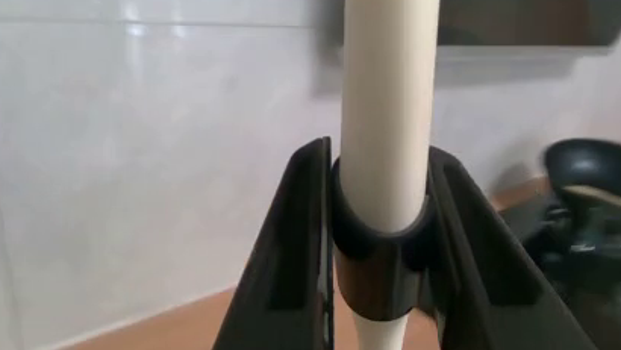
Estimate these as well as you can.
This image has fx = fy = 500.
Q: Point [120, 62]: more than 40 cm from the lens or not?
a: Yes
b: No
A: a
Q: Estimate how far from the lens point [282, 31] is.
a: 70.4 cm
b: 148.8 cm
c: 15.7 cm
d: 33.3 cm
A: a
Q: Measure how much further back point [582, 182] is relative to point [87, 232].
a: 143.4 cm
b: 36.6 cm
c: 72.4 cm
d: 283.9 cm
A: b
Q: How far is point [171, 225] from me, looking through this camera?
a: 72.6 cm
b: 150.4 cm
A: a
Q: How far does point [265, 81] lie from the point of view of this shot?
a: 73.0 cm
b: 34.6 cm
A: a
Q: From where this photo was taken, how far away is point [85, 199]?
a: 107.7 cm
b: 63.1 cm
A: b
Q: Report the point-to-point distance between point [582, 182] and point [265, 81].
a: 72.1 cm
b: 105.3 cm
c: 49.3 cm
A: a
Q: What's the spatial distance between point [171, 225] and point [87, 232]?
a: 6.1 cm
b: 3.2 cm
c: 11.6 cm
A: c
